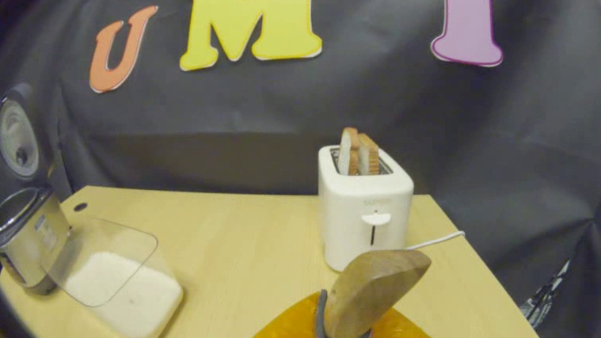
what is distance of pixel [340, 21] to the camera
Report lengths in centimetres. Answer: 43.3 centimetres
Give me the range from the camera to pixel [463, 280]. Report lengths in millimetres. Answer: 290 millimetres
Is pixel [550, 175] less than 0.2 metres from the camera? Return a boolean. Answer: false
